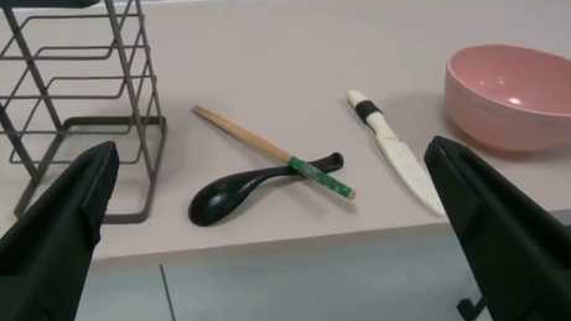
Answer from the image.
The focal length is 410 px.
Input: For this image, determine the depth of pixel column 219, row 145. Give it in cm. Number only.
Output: 43.8
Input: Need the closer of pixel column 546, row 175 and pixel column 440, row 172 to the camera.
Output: pixel column 440, row 172
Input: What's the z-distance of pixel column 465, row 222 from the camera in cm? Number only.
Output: 11.2
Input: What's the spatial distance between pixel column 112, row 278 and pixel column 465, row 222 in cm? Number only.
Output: 32.5
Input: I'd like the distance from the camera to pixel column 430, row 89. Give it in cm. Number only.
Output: 55.5
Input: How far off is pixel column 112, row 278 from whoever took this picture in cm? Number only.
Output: 34.7
